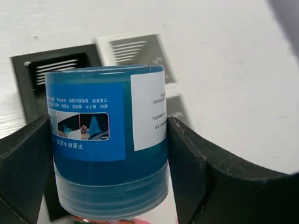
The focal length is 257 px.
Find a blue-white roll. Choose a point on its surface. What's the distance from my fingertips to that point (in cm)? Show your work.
Where the fingertips would meet: at (109, 122), depth ≈ 14.9 cm
Blue-white roll: at (104, 110), depth ≈ 11.3 cm
Ahead = object depth - fingertip depth = 11.3 - 14.9 = -3.6 cm
Right of the fingertips ≈ -0.1 cm
Down from the fingertips ≈ -0.9 cm
Straight-line distance = √(ahead² + right² + down²) = √((-3.6)² + (-0.1)² + (-0.9)²) = 3.7 cm
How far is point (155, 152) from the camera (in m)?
0.124
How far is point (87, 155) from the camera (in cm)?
11.7
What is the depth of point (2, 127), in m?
0.392
